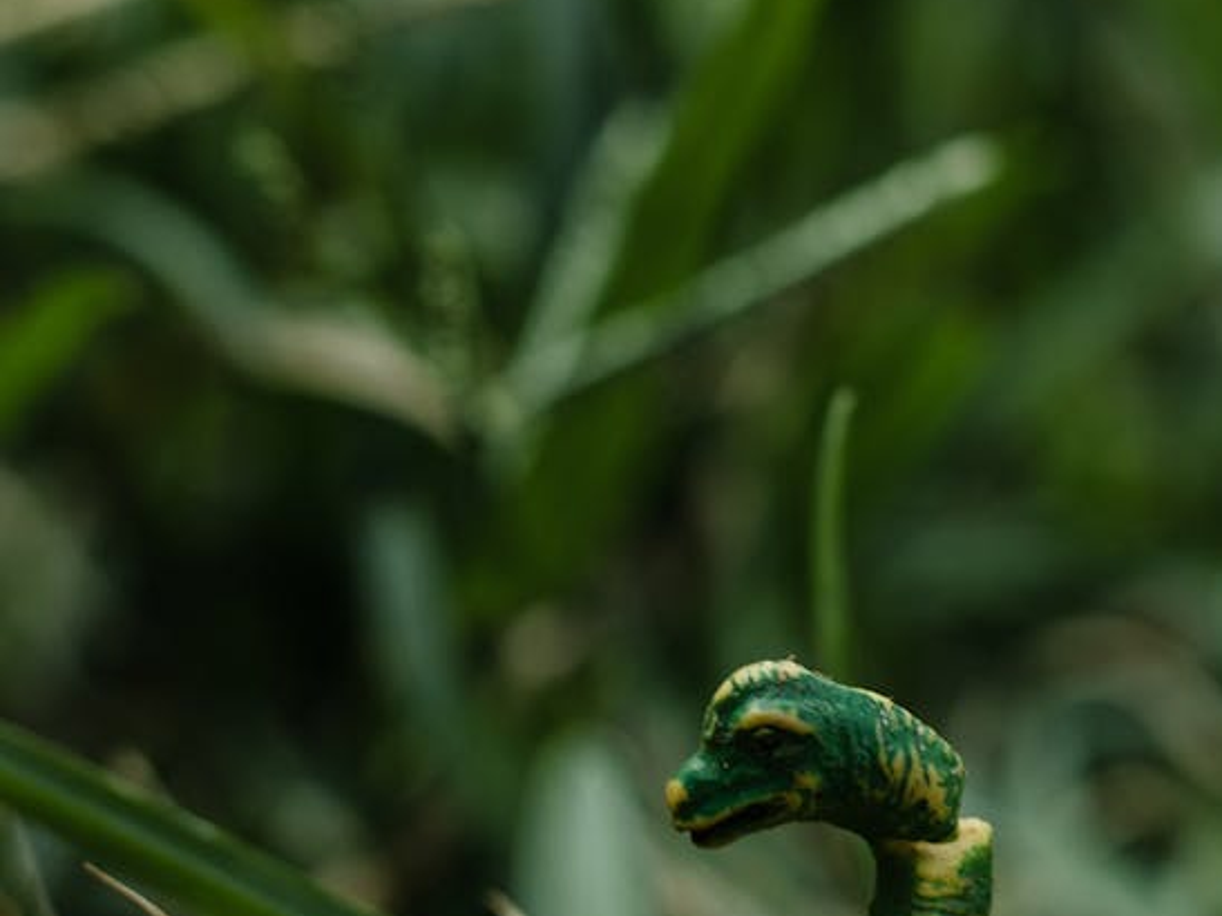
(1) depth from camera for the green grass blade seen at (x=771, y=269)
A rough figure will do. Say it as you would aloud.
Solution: four hundred twenty-five millimetres
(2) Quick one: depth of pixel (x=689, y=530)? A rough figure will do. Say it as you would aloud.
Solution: four hundred ninety-eight millimetres
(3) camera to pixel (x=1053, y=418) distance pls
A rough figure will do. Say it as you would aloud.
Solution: five hundred forty-one millimetres
